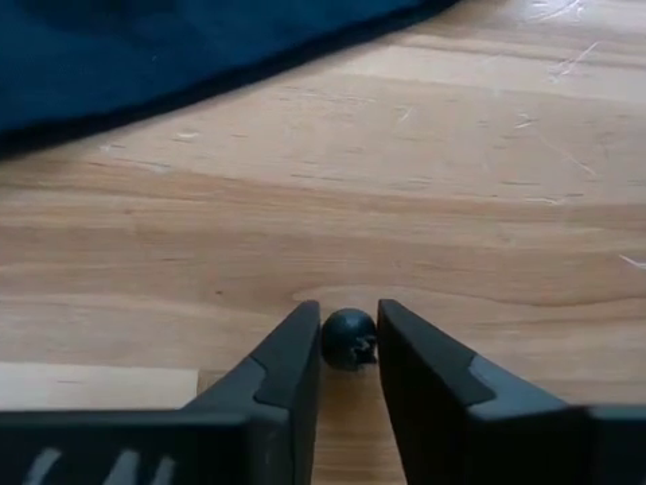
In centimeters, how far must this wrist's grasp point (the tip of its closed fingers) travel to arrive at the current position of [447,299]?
3.0

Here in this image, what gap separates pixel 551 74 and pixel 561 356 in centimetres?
9.0

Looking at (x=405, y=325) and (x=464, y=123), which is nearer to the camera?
(x=405, y=325)

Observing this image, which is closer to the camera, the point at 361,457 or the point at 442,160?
the point at 361,457

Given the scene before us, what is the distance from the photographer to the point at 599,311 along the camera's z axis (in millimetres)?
128

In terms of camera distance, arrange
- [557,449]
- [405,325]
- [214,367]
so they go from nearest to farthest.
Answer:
[557,449], [405,325], [214,367]

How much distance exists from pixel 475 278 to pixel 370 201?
0.037 meters

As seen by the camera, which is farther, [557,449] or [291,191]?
[291,191]

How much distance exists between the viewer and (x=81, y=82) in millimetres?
118

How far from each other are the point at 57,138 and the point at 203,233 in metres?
0.049

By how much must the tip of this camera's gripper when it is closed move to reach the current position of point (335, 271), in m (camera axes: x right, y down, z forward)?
(-0.005, -0.011, 0.011)

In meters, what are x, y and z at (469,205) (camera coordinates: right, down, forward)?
(0.043, -0.011, 0.130)

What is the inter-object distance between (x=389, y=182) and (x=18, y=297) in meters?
0.103

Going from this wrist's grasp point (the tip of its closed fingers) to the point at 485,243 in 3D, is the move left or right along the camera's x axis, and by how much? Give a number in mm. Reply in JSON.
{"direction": "right", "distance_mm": 39}

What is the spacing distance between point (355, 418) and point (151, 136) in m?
0.094

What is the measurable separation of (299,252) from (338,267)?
11mm

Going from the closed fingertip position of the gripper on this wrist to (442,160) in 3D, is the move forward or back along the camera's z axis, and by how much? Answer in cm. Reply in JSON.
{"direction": "forward", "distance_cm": 2.3}

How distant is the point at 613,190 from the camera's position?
0.138 metres

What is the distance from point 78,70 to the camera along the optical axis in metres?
0.119

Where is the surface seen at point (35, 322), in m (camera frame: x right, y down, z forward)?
(-0.072, 0.020, 0.107)

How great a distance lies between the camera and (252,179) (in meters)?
0.123

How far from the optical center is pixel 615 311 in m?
0.128

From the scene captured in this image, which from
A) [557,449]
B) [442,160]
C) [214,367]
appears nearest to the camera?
[557,449]

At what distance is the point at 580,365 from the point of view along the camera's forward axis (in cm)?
12.3

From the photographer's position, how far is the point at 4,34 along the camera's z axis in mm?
117

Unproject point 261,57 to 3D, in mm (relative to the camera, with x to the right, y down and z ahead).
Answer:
(-18, -55, 128)

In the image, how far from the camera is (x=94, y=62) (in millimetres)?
121
